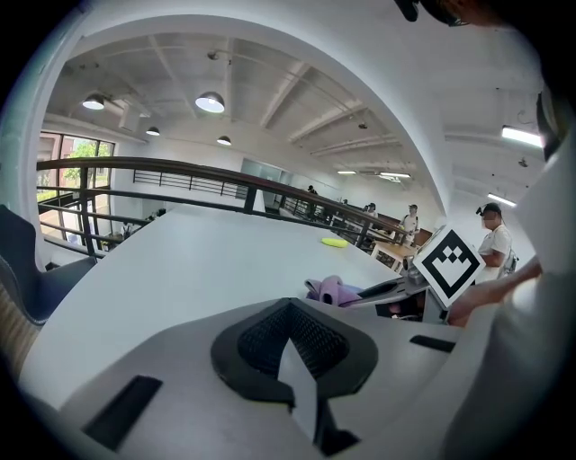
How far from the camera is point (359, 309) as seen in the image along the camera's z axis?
0.507 ft

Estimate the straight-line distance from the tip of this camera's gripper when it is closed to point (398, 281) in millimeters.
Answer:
174

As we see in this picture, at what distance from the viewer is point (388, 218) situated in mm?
4791

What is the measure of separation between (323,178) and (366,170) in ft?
6.99

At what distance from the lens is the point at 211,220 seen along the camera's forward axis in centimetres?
53.2

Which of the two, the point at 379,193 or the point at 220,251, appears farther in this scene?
the point at 379,193

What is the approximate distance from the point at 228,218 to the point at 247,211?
0.901ft

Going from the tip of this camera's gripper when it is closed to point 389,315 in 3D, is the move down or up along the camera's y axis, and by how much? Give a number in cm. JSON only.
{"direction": "down", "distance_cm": 5.0}

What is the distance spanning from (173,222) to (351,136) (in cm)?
526.6

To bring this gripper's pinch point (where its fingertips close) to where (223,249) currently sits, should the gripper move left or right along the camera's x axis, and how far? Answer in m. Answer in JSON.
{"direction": "left", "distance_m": 0.187}

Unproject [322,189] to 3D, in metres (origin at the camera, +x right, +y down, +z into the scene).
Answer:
(1.713, -2.141, 6.455)

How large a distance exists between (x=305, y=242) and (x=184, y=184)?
660.8 cm

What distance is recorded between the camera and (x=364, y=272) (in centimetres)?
46.9

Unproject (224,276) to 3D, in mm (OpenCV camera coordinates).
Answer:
(-131, 91, 258)

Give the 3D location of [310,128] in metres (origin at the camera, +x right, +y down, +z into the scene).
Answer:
(0.782, -3.696, 4.131)

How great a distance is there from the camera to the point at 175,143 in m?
3.99

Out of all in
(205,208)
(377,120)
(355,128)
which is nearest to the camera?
(205,208)

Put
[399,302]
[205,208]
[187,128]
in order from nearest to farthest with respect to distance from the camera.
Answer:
[399,302] < [205,208] < [187,128]

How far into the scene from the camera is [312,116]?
362.7 centimetres

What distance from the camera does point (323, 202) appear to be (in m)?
1.09

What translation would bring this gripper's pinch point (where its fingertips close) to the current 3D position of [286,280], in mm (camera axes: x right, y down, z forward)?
(-11, 61, 198)

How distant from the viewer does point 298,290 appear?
286 mm

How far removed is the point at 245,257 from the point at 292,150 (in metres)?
6.69

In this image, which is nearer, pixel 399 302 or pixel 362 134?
pixel 399 302

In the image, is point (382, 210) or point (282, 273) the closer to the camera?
point (282, 273)

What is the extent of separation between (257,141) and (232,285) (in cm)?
650.5

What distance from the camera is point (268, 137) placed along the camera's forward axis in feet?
17.11
